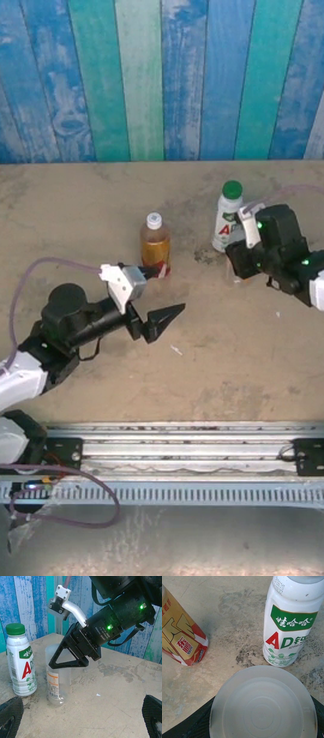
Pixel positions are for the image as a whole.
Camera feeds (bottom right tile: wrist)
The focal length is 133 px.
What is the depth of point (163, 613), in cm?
15.0
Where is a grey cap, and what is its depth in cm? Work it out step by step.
Pixel: (262, 711)
Endpoints: (213, 701), (313, 701)
Span in the image = 313 − 213 = 100 px
Physical span ≈ 5.8 cm
Depth = focal length × physical span / span in the image = 133 × 5.8 / 100 = 7.7 cm
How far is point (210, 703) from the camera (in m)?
0.076
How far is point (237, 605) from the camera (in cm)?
31.6
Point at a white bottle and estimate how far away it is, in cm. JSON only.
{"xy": [291, 620], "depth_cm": 12.8}
